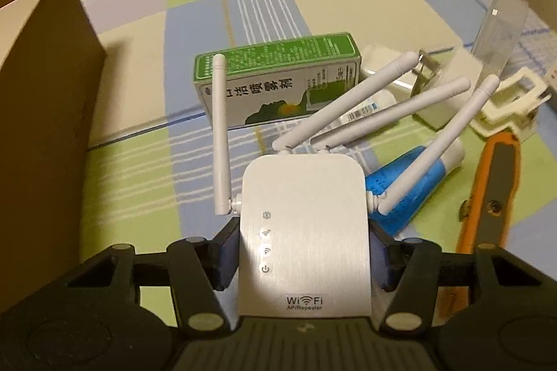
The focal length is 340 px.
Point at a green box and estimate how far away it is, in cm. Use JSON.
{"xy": [278, 77], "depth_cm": 22.5}
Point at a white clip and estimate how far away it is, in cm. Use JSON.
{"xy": [509, 108], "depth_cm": 22.8}
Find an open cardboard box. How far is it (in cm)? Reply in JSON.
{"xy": [19, 108], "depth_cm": 15.5}
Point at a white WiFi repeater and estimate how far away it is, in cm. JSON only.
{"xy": [304, 231], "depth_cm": 13.2}
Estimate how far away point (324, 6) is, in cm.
34.2
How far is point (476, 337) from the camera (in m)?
0.051
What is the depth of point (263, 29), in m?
0.323
